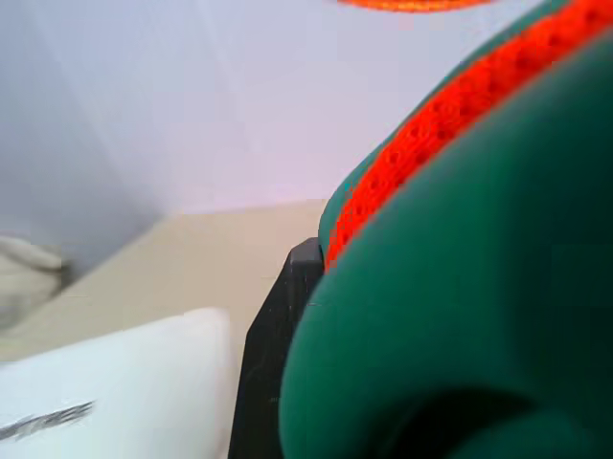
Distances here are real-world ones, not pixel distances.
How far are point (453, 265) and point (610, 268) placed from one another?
2.1 centimetres

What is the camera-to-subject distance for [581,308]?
55 mm

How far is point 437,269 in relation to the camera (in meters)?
0.056

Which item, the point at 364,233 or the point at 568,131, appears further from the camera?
the point at 364,233

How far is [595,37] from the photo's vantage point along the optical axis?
0.131 feet

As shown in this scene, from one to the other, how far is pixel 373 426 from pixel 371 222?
34mm

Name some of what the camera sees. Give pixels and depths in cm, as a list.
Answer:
- teal fabric (461, 316): 5.7 cm

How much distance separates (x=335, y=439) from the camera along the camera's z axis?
5.9 cm

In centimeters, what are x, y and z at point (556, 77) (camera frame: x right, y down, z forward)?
(2.7, -1.6, 4.0)

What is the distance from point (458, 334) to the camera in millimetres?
58

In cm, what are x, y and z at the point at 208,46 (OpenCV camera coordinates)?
(-13.2, -26.0, 53.3)

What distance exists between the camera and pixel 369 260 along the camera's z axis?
0.208ft

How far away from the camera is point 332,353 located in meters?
0.062

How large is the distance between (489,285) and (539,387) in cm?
1.9

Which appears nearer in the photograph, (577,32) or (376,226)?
(577,32)

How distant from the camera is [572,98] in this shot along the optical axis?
0.040m

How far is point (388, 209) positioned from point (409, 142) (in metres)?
0.012

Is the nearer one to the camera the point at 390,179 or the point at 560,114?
the point at 560,114
